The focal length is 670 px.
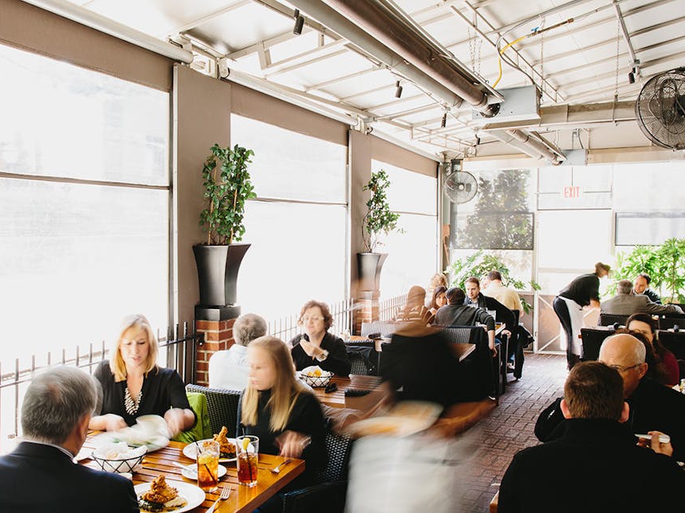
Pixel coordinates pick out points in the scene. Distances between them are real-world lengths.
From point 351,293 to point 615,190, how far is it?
5356 mm

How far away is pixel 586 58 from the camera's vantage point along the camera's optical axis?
23.8 ft

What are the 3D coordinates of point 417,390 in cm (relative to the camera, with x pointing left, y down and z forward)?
(-36, 64, 320)

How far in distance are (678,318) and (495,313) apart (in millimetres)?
2173

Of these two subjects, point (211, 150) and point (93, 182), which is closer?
point (93, 182)

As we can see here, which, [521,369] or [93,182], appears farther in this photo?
[521,369]

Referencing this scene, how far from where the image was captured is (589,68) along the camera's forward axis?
25.3 ft

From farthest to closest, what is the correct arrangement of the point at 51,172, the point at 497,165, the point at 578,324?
the point at 497,165, the point at 578,324, the point at 51,172

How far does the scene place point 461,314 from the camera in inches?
290

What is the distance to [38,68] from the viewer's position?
393cm

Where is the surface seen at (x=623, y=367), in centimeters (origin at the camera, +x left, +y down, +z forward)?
(-139, 55, 331)

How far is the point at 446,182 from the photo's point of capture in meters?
10.1

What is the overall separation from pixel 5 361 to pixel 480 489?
10.8 feet

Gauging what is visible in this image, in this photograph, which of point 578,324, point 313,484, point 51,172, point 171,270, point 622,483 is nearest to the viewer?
point 622,483

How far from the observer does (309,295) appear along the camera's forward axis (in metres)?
7.26

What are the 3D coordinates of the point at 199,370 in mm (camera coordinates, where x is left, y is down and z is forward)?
(1136, 907, 5255)

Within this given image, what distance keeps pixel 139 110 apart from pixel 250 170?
1.49m

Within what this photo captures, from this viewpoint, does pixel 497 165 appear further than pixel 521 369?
Yes

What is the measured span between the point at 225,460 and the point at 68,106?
2.54m

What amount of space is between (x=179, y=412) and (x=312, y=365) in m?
1.52

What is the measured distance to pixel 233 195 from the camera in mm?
5139

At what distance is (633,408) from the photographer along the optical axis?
10.5ft

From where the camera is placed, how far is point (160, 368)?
3.57 m
